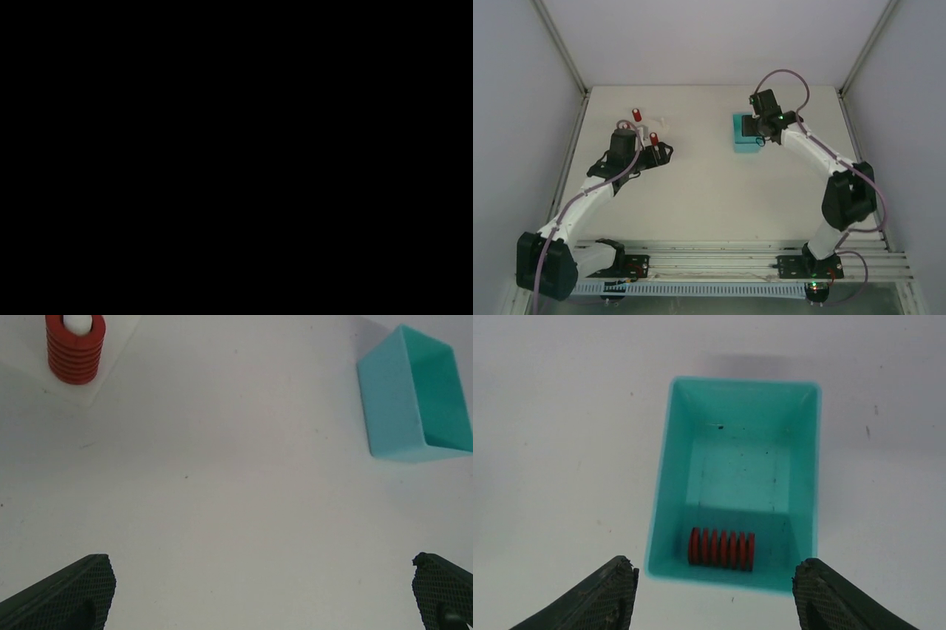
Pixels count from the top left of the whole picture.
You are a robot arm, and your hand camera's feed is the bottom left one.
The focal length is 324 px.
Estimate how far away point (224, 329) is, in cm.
31.2
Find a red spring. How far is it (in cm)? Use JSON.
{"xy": [74, 341], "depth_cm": 17.6}
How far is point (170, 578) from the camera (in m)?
0.23
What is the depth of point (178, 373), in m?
0.27
